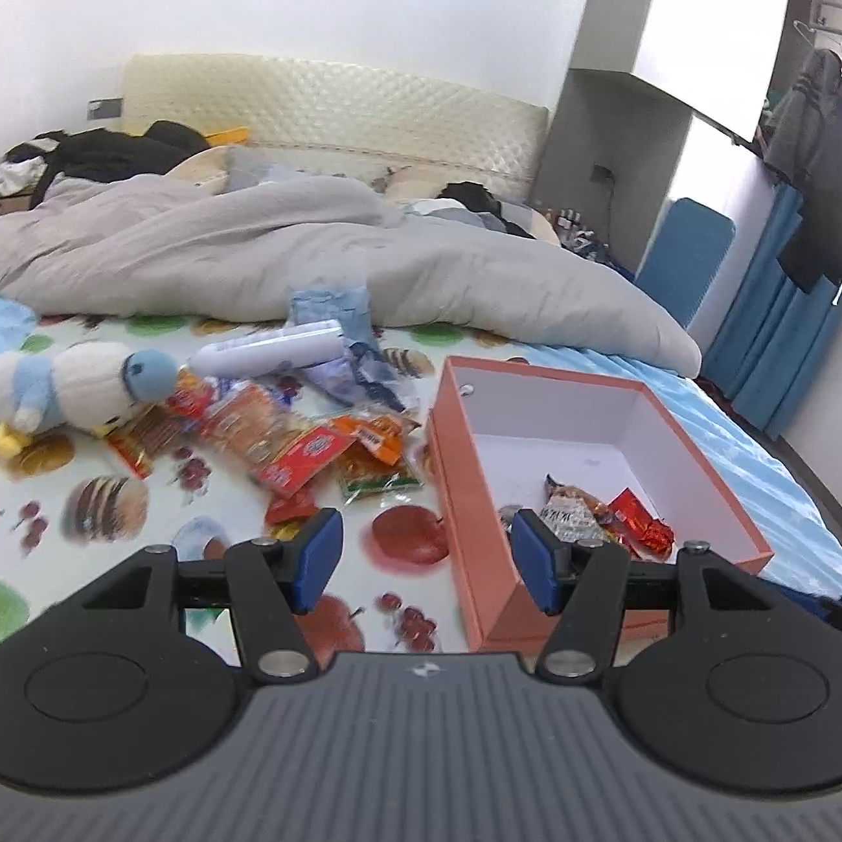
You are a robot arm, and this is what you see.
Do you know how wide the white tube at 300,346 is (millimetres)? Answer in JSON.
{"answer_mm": 59}

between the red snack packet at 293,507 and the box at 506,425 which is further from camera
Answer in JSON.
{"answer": "box"}

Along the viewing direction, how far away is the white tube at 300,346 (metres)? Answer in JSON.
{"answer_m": 0.647}

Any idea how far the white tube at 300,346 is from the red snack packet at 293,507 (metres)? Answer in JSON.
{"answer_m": 0.258}

